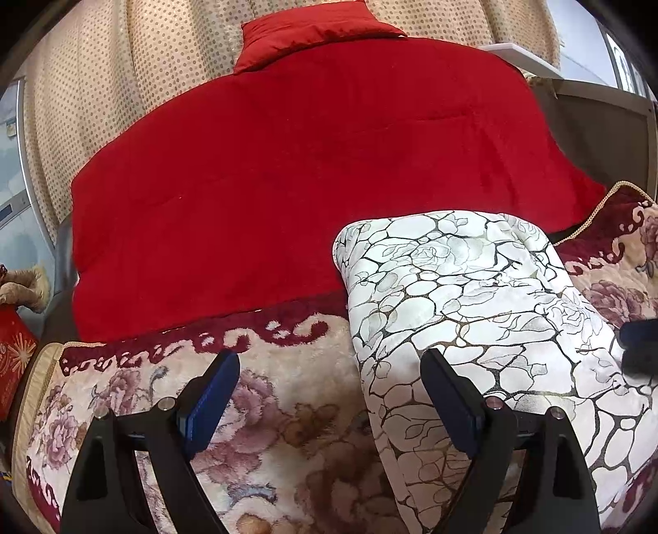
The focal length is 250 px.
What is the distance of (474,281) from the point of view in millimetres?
160

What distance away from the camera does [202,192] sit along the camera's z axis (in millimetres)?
404

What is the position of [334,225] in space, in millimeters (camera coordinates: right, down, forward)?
(10, -88, 384)

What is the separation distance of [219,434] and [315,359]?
130mm

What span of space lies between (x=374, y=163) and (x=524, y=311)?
34.0 cm

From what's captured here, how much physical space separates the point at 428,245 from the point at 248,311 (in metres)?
0.284

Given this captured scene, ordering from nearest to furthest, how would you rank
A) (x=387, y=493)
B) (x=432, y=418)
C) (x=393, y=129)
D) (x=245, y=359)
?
(x=432, y=418)
(x=387, y=493)
(x=245, y=359)
(x=393, y=129)

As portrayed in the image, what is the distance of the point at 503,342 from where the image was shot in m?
0.112

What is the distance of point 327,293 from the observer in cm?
35.9

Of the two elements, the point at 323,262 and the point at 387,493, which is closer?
the point at 387,493

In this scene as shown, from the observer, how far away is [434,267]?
0.186 metres

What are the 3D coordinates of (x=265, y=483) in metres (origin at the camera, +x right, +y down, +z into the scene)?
(-0.052, 0.166, 0.155)

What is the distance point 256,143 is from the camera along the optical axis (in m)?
0.397

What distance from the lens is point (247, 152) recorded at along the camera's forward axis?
398 mm

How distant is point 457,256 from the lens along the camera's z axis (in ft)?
0.613

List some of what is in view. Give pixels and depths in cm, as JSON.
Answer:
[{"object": "red fleece cover", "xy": [309, 164], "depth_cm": 39.2}]

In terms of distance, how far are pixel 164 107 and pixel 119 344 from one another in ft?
1.839

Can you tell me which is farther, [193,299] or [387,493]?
[193,299]
